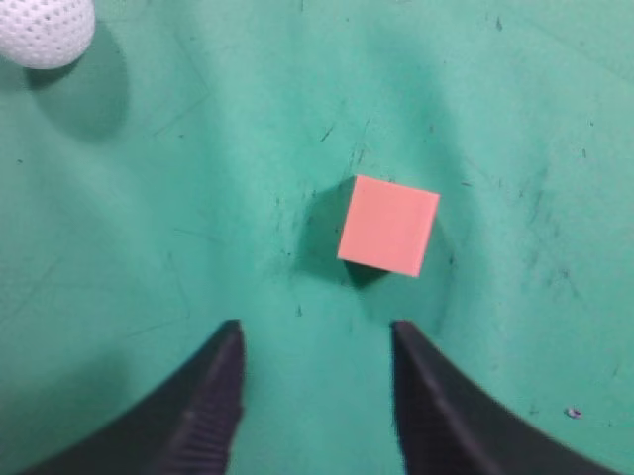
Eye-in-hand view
(1) In the camera view, does sliding the ball seen at (45, 30) toward the cube seen at (388, 224) mean moving it left or right?
Solution: Right
(2) To slide the cube seen at (388, 224) horizontally in the image until it touches the ball seen at (45, 30), which way does the cube seen at (388, 224) move, left or right?
Solution: Left
(3) Rotate this image 180 degrees: would the cube seen at (388, 224) then appear higher than the ball seen at (45, 30)?
Solution: Yes
